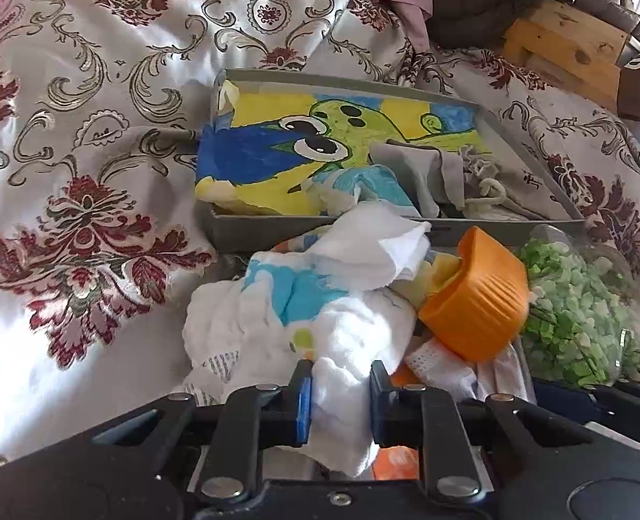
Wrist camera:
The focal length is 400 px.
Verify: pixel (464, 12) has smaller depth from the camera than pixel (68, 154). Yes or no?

No

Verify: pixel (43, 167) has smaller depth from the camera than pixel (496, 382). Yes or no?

No

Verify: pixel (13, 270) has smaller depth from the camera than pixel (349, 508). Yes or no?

No

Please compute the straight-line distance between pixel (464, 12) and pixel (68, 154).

69.5 cm

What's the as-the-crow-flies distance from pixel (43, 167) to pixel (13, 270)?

12.5 cm

